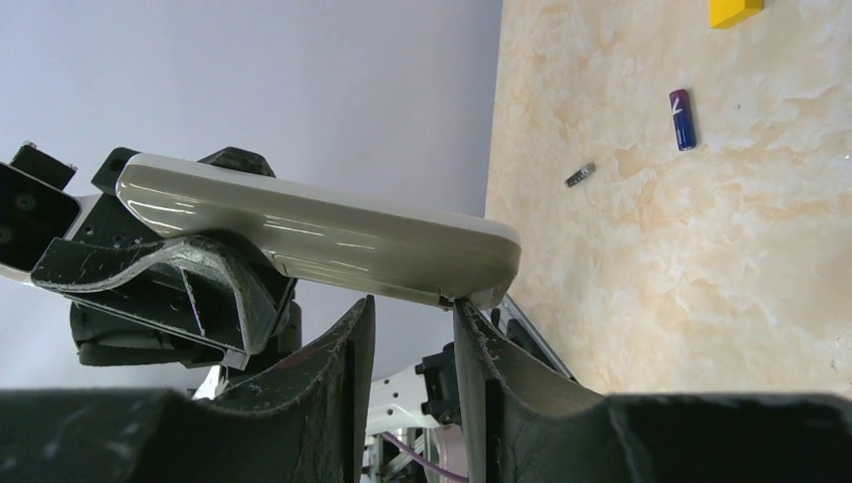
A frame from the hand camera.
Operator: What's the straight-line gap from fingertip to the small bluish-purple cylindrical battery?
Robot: roughly 27.3cm
